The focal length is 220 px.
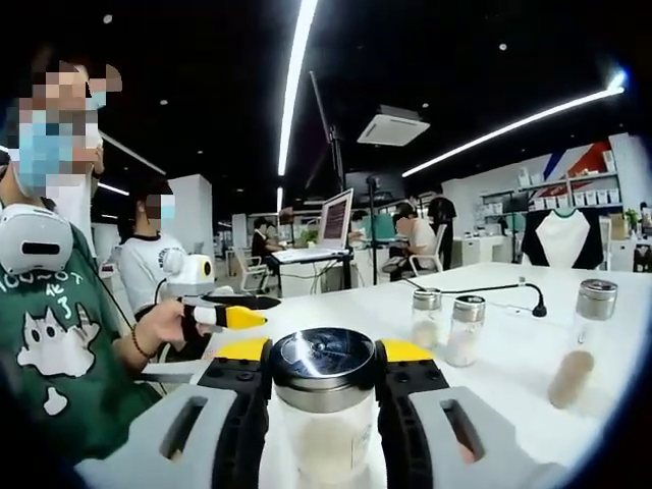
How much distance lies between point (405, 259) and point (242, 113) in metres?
2.782

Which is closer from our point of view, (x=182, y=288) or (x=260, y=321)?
(x=260, y=321)

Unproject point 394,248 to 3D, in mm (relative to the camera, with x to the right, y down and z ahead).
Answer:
(781, 41, 2280)

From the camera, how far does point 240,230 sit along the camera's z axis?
488.9cm

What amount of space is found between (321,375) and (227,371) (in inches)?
1.51

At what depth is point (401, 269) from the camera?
86.25 inches

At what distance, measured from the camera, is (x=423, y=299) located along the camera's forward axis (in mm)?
275

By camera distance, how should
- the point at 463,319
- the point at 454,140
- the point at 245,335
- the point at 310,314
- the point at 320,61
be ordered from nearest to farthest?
1. the point at 463,319
2. the point at 245,335
3. the point at 310,314
4. the point at 320,61
5. the point at 454,140

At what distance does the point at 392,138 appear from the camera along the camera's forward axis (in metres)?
3.063

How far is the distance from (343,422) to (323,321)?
0.388 m

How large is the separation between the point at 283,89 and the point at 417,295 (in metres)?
2.675

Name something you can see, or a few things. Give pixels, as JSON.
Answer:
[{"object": "clear glass seasoning bottle", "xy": [324, 408]}]

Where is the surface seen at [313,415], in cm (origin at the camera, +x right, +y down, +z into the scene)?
(-0.5, 7.8, 7.6)

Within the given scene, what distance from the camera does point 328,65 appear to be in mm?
1708

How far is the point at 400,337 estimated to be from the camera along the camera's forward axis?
0.332 m

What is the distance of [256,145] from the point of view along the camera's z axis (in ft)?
11.111

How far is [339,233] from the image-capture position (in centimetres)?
85.6

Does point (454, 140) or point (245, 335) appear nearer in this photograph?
point (245, 335)
